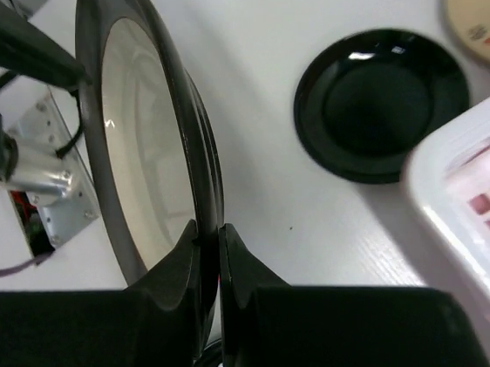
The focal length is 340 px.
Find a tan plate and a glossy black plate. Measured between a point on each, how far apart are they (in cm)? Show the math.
Tan plate: pixel (467, 1), depth ≈ 31.3 cm
Glossy black plate: pixel (380, 88), depth ≈ 33.0 cm
Gap in the image plane ≈ 10.5 cm
Depth gap = 33.0 − 31.3 = 1.7 cm
Total distance = √(gap in the image plane² + depth gap²) = √(10.5² + 1.7²) = 10.6 cm
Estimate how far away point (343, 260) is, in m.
0.33
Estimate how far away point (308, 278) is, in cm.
33.4
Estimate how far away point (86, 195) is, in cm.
43.7
